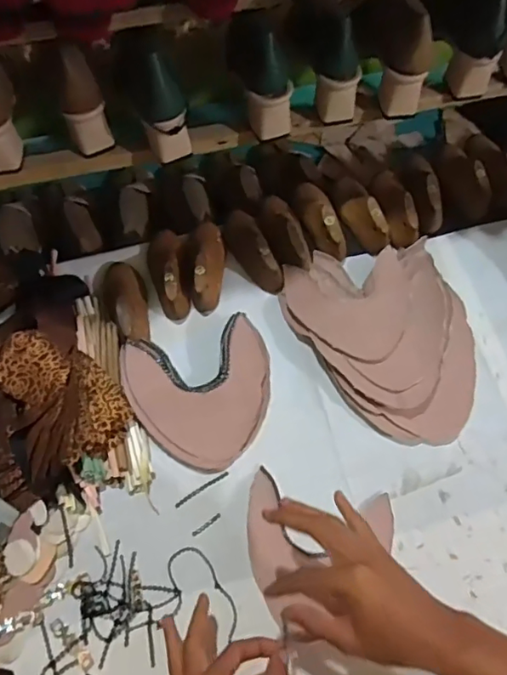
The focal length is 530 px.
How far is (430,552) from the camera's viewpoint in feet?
1.927

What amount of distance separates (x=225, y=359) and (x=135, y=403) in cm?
12.1

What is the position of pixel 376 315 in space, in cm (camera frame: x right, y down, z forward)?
(15.8, -2.8, 67.7)

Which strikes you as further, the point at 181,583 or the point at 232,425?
the point at 232,425

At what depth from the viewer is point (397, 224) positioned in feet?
2.390

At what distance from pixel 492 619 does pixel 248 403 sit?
13.80 inches

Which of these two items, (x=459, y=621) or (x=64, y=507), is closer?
(x=459, y=621)

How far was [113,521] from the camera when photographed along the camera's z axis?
60.8 cm

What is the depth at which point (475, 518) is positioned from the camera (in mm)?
601

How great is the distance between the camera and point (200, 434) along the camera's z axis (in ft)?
2.080

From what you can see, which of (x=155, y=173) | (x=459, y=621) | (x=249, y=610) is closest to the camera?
(x=459, y=621)

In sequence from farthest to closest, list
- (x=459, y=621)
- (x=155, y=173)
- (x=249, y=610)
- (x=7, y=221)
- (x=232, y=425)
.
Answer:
(x=155, y=173) > (x=7, y=221) > (x=232, y=425) > (x=249, y=610) > (x=459, y=621)

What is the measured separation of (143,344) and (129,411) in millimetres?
94

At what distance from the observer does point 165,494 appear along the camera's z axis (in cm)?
62.0

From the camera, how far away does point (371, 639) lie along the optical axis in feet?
1.317

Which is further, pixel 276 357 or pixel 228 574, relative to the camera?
pixel 276 357

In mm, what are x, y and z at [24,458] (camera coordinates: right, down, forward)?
(-256, 135, 589)

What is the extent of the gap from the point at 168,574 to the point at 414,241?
1.737ft

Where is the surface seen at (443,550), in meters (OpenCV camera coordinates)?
(0.212, 0.237, 0.588)

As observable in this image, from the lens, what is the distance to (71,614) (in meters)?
0.567

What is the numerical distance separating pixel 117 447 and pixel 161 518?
0.314 feet

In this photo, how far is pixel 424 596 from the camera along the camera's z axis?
1.397 ft

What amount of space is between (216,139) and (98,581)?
0.562 metres
